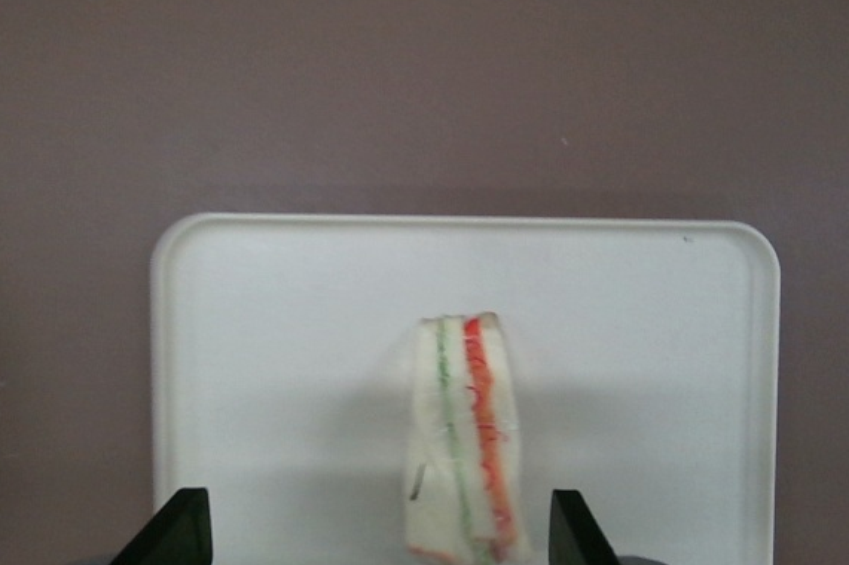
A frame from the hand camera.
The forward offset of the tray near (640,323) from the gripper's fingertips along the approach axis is 7.9 inches.
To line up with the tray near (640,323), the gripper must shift right.
